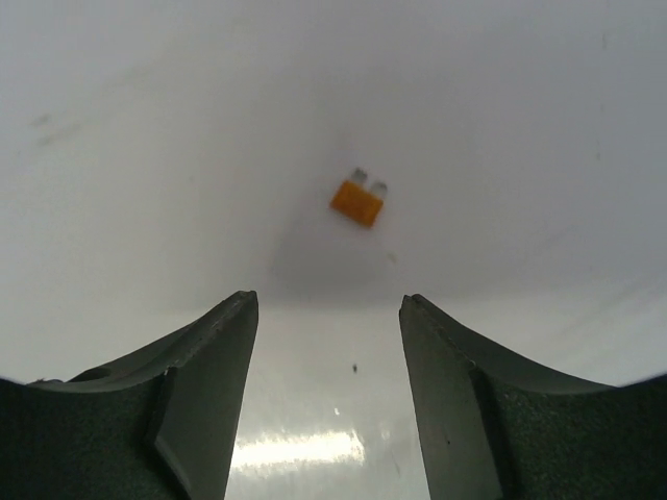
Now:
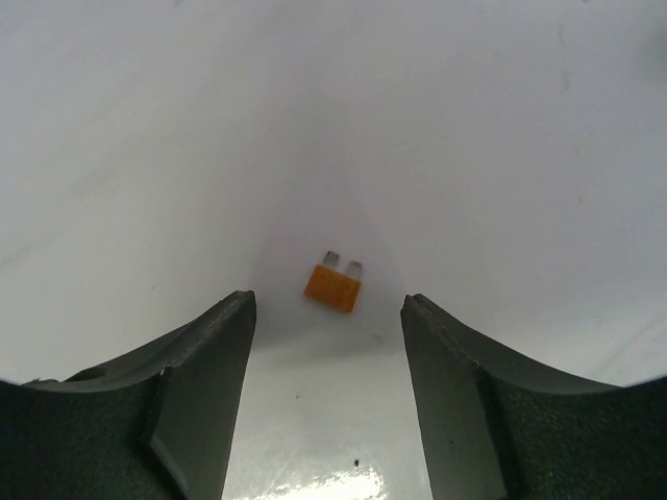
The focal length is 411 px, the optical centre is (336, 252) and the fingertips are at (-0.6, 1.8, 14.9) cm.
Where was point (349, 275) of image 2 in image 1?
[374, 193]
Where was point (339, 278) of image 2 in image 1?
[364, 196]
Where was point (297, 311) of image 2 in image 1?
[320, 224]
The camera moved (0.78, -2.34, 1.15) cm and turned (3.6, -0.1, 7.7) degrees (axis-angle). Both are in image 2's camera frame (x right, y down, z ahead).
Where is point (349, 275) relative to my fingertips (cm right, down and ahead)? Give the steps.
Match in image 1: (374, 193)
Lens distortion: small
Without the rotation = (374, 193) rotated by (-3.6, 0.1, -7.7) degrees = (368, 215)
Shift in y = 215 - 275 = -60 px
Pixels from centre = 215 - 252 = -37 px
Depth = (focal length · move down - pixels from centre · move ahead) / shift = (411 · (-2.34) - (-37) · 1.15) / (-60) = (-961.74 - (-42.55)) / (-60) = -919.19 / (-60) = 15.3 cm
Right of the camera = (x - centre x) · depth / focal length = (349 - 336) · 15.3 / 411 = 0.5 cm
Down from the camera = (y - centre y) · depth / focal length = (275 - 252) · 15.3 / 411 = 0.9 cm
Offset = (right, down, depth) - fingertips = (0.5, 0.9, 15.3) - (-0.6, 1.8, 14.9) = (1.1, -0.9, 0.4) cm
Between the fingers? maybe
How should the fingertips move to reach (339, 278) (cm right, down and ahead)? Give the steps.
Match in image 1: (364, 196)
Lens distortion: small
Without the rotation = (364, 196) rotated by (-3.6, 0.1, -7.7) degrees = (359, 219)
Shift in y = 219 - 278 = -59 px
Pixels from centre = 219 - 252 = -33 px
Depth = (focal length · move down - pixels from centre · move ahead) / shift = (411 · (-2.34) - (-33) · 1.15) / (-59) = (-961.74 - (-37.95)) / (-59) = -923.79 / (-59) = 15.7 cm
Right of the camera = (x - centre x) · depth / focal length = (339 - 336) · 15.7 / 411 = 0.1 cm
Down from the camera = (y - centre y) · depth / focal length = (278 - 252) · 15.7 / 411 = 1.0 cm
Offset = (right, down, depth) - fingertips = (0.1, 1.0, 15.7) - (-0.6, 1.8, 14.9) = (0.7, -0.8, 0.8) cm
Between the fingers? maybe
